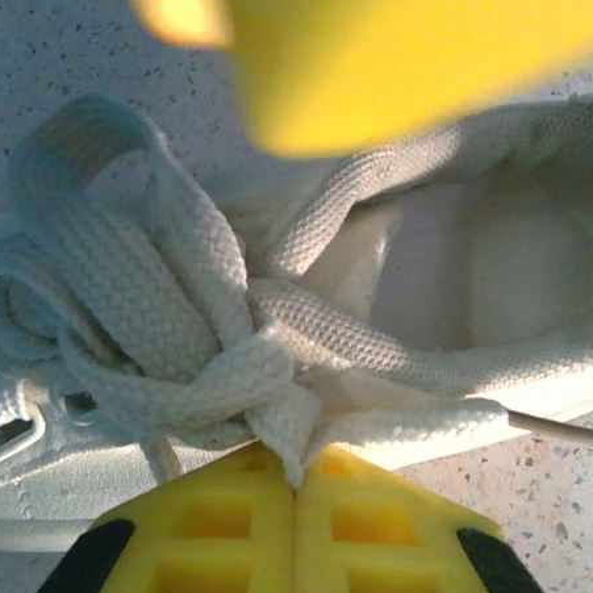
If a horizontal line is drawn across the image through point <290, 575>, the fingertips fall above it.
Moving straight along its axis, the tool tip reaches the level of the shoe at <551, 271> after 2.2 in.
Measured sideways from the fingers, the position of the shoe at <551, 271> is 2.7 in right.
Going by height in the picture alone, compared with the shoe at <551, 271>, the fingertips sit lower.
